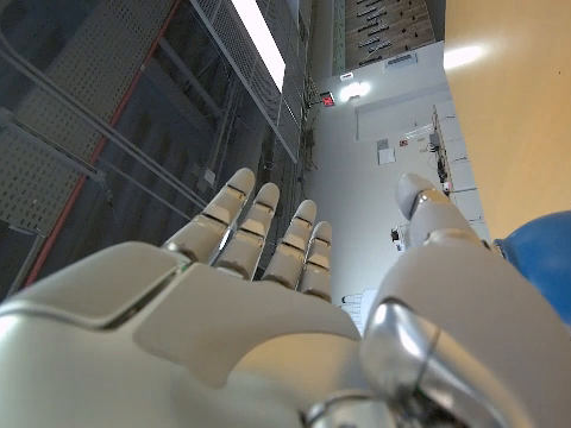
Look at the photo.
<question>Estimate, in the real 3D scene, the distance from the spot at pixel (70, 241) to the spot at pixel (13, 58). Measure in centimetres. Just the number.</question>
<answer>87.8</answer>
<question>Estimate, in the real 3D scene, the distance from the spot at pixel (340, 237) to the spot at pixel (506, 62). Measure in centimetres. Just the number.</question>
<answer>346.2</answer>
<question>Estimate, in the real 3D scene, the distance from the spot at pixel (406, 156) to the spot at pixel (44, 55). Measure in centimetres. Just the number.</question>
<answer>390.4</answer>
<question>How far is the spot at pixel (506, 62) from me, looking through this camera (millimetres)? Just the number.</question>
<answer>570</answer>
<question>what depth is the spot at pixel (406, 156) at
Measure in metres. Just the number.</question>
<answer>3.890</answer>
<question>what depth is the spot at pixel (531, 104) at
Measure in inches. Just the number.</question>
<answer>19.1</answer>
